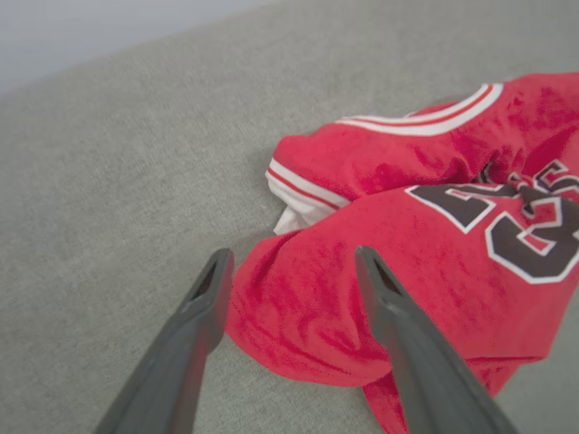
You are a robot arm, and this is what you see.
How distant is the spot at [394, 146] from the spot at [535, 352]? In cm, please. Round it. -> ~15 cm
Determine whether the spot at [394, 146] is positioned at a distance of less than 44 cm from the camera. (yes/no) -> Yes
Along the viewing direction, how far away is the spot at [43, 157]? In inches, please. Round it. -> ~9 in
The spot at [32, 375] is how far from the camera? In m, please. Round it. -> ~0.19 m
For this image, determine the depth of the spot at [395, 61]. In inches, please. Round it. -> ~11 in
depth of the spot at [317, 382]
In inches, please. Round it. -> ~8 in
